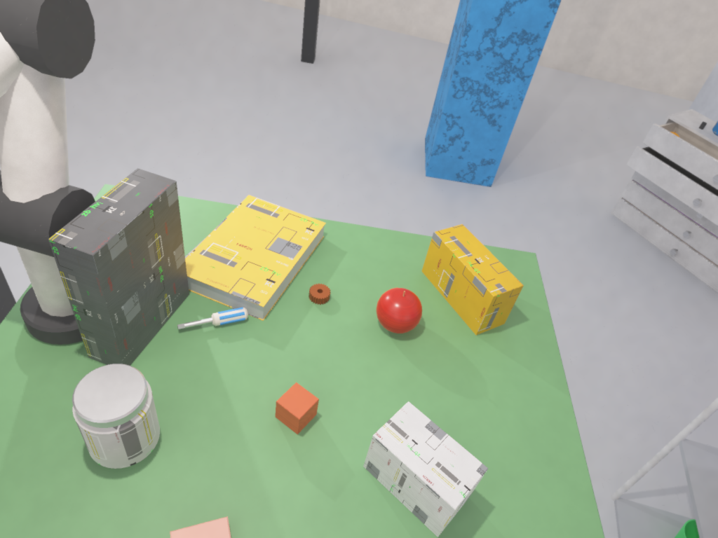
Taking depth into account, what's the distance between the box at pixel (470, 279) and the screwdriver at pixel (219, 318)? Say it as you would aloud.
Answer: sixteen inches
how far the gear at pixel (319, 293) from point (211, 29)
Say it as you would aloud.
Answer: one hundred fifteen inches
If you measured from the camera, would point (52, 273) or the box at pixel (470, 279) be closer?
Answer: point (52, 273)
what is distance of the gear at pixel (319, 293) to the camera
Say it as you would aloud.
Answer: thirty-five inches
What's the 3D distance point (286, 197) to the cube at pixel (296, 408)? Say it as you would aloud.
Answer: sixty-one inches
How much farther than the cube at pixel (296, 408) is point (211, 29) from the camera? Say it as you would aloud.
Answer: one hundred one inches
What's the camera depth reading for the screwdriver at pixel (219, 318)? Say it as you would aloud.
Answer: thirty-two inches
Where along the depth axis is point (286, 197), counting from the camera? Say it as you would aloud.
Answer: eighty-five inches
